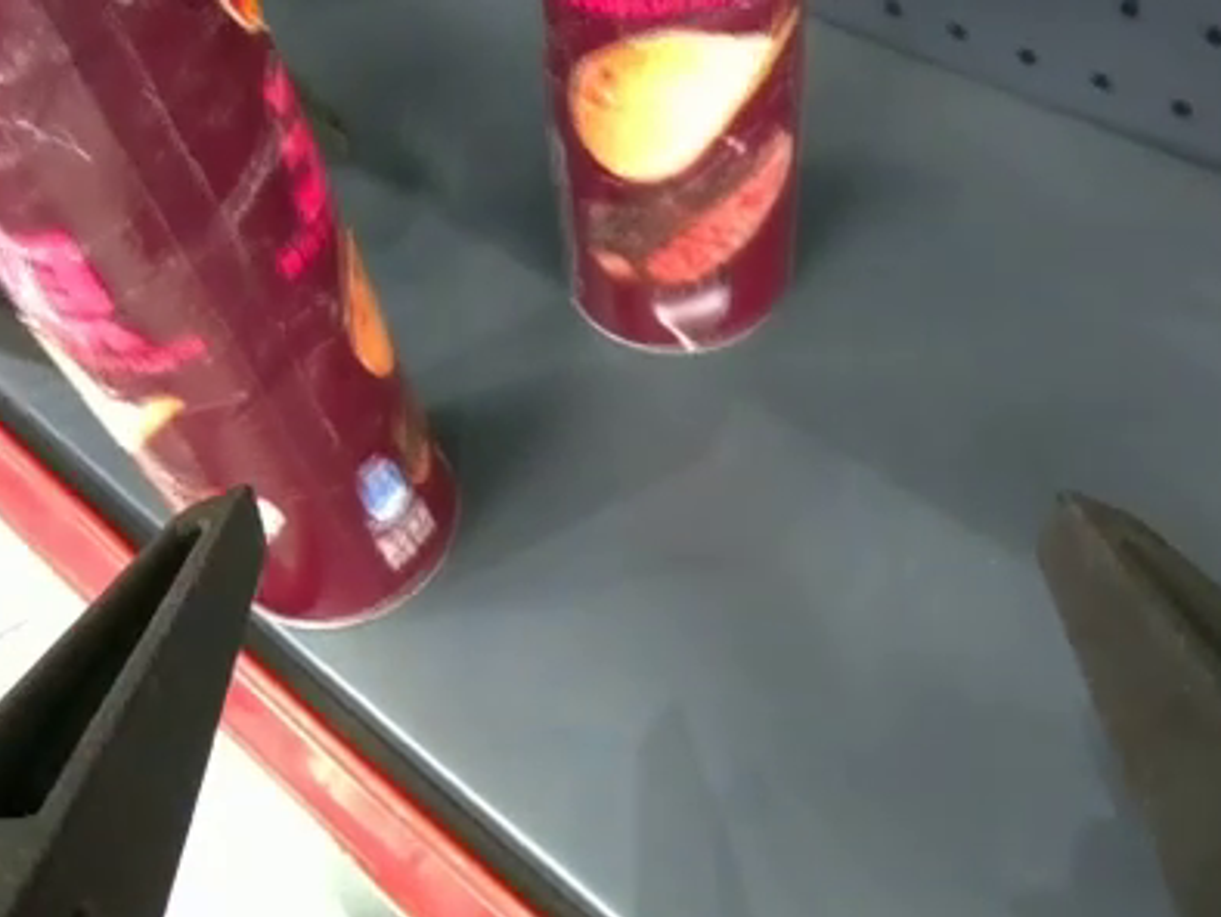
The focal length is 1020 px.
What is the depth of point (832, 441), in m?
0.27
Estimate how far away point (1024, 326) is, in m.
0.29
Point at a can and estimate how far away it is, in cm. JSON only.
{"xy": [144, 206], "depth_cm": 14.1}
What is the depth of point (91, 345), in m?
0.16
